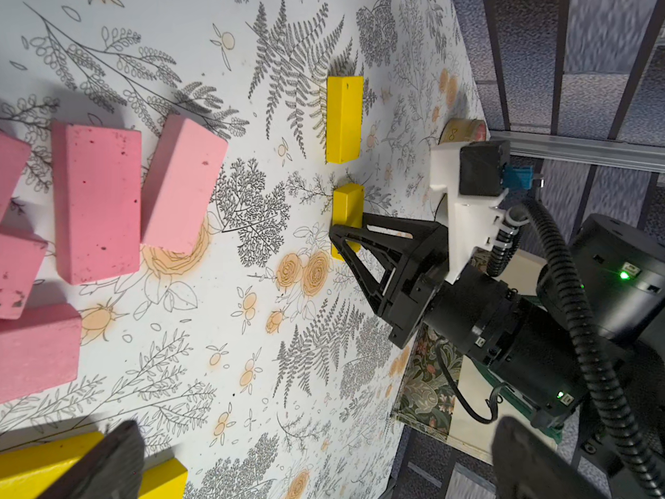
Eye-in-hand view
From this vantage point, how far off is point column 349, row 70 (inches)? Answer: 11.2 inches
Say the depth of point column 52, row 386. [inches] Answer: 5.7 inches
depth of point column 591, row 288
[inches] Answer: 8.8 inches
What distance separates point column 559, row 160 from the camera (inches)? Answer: 29.6 inches
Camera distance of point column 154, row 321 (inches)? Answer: 7.6 inches
